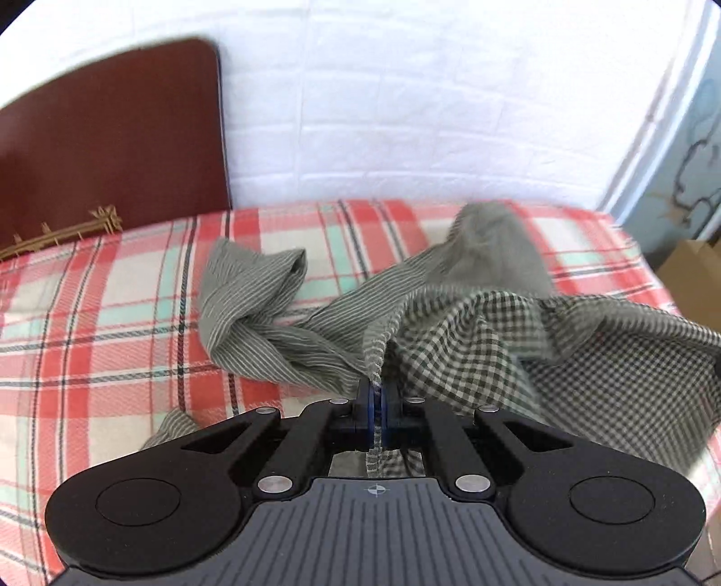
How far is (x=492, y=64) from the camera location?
349 mm

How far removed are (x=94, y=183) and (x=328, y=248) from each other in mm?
328

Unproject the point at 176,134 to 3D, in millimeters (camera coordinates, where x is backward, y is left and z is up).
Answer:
(-311, 229, 201)

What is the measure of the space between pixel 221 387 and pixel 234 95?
32.8cm

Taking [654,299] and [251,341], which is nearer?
[251,341]

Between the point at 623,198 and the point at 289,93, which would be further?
the point at 623,198

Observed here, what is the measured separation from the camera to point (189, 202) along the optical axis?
0.38 m

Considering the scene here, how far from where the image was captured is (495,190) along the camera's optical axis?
1.721ft

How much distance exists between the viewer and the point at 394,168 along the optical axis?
1.505ft

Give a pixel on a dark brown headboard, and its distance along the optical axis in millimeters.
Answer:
(113, 135), 272 millimeters

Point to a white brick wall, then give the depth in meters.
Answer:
(406, 90), 0.368 meters

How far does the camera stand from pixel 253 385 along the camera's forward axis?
0.880 feet

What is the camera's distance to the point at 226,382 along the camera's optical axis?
10.45 inches

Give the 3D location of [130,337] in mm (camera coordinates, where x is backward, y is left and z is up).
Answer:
(-271, 239, -32)

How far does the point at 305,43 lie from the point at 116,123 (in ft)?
0.79

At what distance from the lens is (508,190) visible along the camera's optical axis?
1.746ft

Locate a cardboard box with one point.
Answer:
(694,280)

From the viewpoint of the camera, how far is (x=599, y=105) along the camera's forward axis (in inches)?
16.06

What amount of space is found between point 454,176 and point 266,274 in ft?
1.11

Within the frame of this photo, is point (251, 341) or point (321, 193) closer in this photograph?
point (251, 341)
